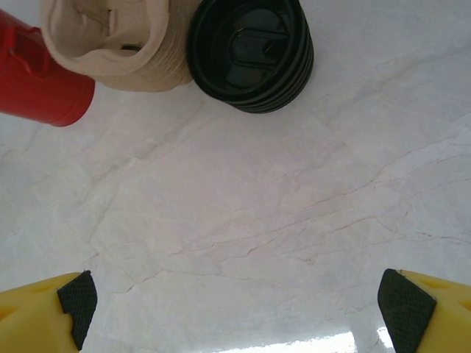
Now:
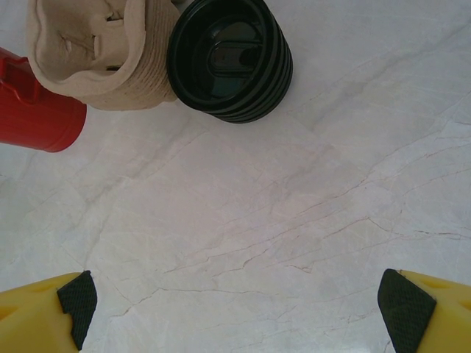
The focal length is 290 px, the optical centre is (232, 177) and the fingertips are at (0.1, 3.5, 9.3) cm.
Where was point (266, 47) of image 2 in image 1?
[292, 41]
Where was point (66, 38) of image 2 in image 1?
[81, 11]
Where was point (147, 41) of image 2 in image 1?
[170, 23]
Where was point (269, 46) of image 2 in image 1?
[296, 40]
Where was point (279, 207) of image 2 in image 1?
[287, 199]
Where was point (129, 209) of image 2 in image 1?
[136, 190]
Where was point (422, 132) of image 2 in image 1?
[436, 136]
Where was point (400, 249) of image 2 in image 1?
[402, 249]
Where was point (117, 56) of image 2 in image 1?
[133, 34]
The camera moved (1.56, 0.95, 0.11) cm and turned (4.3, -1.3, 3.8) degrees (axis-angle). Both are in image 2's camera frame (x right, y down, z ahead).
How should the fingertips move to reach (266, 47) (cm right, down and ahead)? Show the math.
Match in image 1: (292, 41)
Lens distortion: small
With the camera's turn undone = (292, 41) rotated by (-4.3, 1.3, -3.8) degrees = (289, 62)
Parallax in x = 289 - 266 = 23 px
Pixels from centre = 289 - 232 = 57 px
Depth = (focal length * move right - pixels from centre * move ahead) / parallax = (290 * 1.56 - 57 * 0.11) / 23 = (452.4 - 6.27) / 23 = 446.13 / 23 = 19.4 cm
Right of the camera = (x - centre x) * depth / focal length = (266 - 232) * 19.4 / 290 = 2.3 cm
Down from the camera = (y - centre y) * depth / focal length = (47 - 177) * 19.4 / 290 = -8.7 cm
From the fingertips = (right, down, depth) - fingertips = (2.3, -8.7, 19.4) - (0.1, 3.5, 9.3) = (2.2, -12.2, 10.1) cm
Would closing now pinch that exact spot? no
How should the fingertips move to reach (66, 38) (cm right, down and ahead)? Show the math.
Match in image 1: (81, 11)
Lens distortion: small
With the camera's turn undone = (81, 11) rotated by (-4.3, 1.3, -3.8) degrees = (85, 50)
Parallax in x = 85 - 66 = 19 px
Pixels from centre = 85 - 232 = -147 px
Depth = (focal length * move right - pixels from centre * move ahead) / parallax = (290 * 1.56 - (-147) * 0.11) / 19 = (452.4 - (-16.17)) / 19 = 468.57 / 19 = 24.7 cm
Right of the camera: about -14.3 cm
Down from the camera: about -11.9 cm
From the fingertips = (right, down, depth) - fingertips = (-14.3, -11.9, 24.7) - (0.1, 3.5, 9.3) = (-14.4, -15.4, 15.4) cm
Would closing now pinch that exact spot? no
